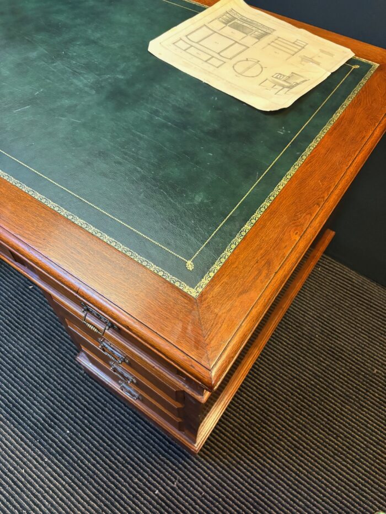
the brass drawer handle seen at [98, 317] distance to camera - 111.1 cm
